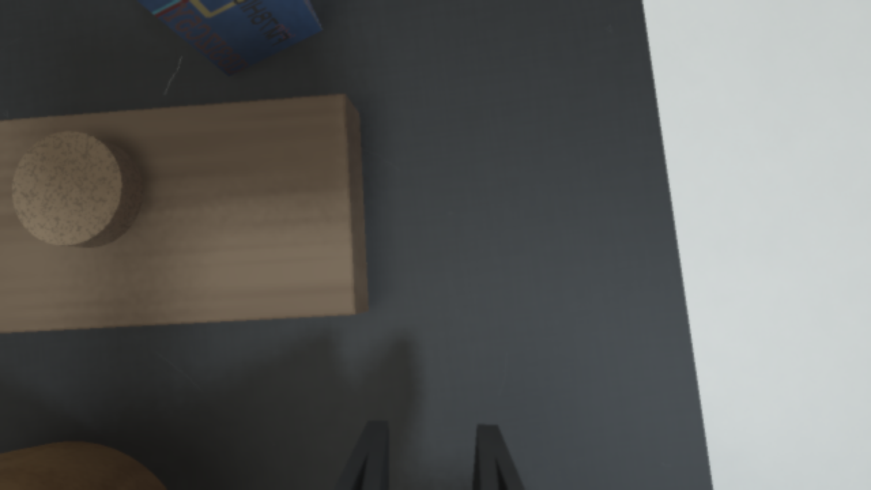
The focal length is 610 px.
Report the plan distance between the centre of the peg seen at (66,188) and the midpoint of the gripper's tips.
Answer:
0.101 m.
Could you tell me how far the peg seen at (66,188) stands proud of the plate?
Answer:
0.009 m.
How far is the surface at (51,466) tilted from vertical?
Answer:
5°.
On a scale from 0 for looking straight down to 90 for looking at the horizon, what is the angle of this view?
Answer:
6°.
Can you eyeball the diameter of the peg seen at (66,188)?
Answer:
0.026 m.
